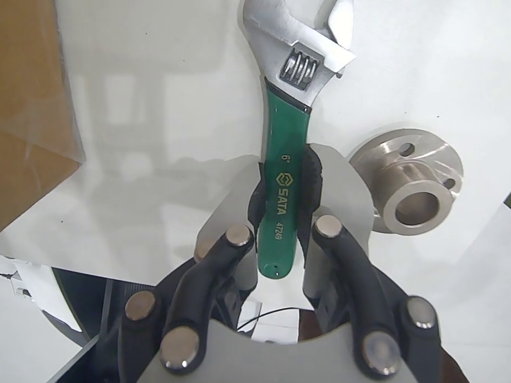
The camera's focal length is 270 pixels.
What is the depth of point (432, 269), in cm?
16.3
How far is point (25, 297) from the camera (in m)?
1.126
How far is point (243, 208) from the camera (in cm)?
9.7
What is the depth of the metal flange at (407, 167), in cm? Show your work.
Physical size: about 4.7 cm
Opposite edges: (394, 130), (429, 229)
Size in pixels = sqrt((429 - 394)^2 + (229 - 130)^2) = 105 px
Depth = focal length * physical size / size in pixels = 270 * 4.7 / 105 = 12.1 cm
